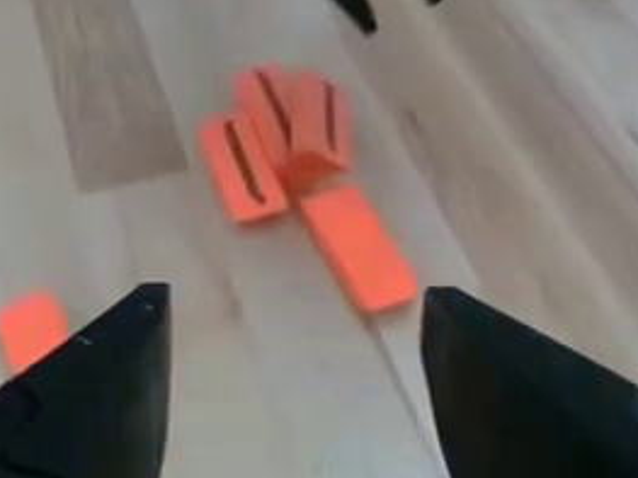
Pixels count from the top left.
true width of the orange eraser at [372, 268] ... 2.5 cm
